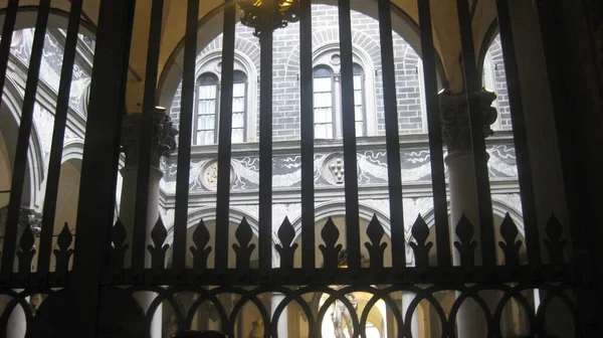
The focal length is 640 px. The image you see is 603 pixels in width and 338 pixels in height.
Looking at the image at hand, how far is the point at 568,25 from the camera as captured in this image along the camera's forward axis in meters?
2.46

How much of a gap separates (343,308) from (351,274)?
14.4 meters

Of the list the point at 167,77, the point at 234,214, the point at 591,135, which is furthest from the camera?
the point at 234,214

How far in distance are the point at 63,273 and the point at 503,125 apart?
42.5ft

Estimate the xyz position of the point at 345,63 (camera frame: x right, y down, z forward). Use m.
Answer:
(0.18, -0.44, 2.68)

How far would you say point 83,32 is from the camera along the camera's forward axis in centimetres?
762

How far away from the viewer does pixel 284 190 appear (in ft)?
47.1

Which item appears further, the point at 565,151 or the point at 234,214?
the point at 234,214

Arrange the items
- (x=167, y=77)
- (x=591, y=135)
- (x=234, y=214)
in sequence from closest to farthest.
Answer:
(x=591, y=135)
(x=167, y=77)
(x=234, y=214)

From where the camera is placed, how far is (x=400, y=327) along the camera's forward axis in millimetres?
2182

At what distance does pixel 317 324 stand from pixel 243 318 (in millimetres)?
14688

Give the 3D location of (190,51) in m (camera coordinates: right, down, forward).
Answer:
(-0.47, -0.49, 2.68)

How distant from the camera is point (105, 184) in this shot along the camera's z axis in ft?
8.16

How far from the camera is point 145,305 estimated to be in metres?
6.42

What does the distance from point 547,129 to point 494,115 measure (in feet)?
13.3

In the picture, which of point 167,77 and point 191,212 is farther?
point 191,212

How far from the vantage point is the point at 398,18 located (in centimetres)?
799

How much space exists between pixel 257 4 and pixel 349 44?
306 cm

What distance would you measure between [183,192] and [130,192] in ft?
15.5

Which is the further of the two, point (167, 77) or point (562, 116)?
point (167, 77)

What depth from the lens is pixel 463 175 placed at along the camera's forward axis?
7352 mm

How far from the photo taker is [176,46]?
805cm

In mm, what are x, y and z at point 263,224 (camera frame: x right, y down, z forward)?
(-142, 211, 2414)
